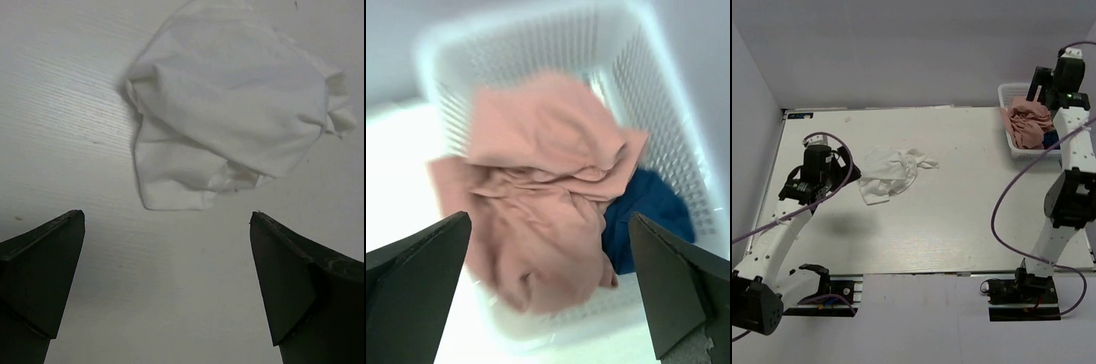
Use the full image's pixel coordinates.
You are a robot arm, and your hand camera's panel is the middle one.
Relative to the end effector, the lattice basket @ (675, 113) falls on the right.
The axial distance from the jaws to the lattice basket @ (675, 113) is 0.188m.
